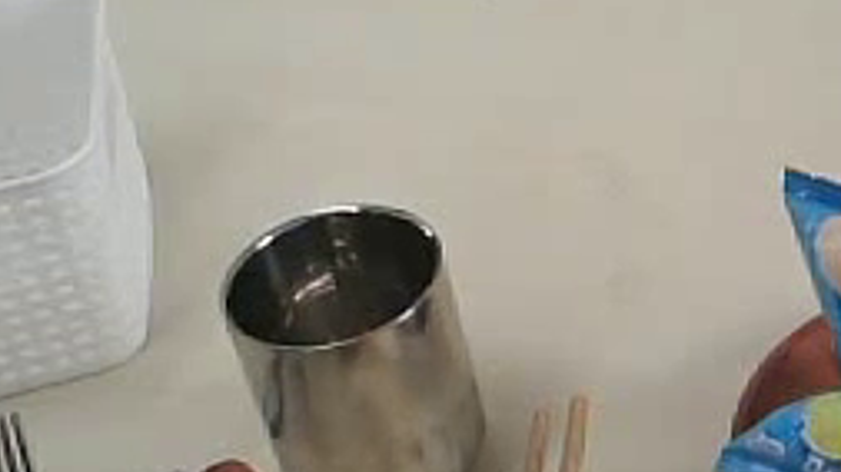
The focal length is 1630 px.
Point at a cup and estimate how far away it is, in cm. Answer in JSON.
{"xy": [337, 304], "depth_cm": 52.2}
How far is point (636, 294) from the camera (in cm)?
57.5
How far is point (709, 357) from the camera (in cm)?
54.3
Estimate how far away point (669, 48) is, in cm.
70.1
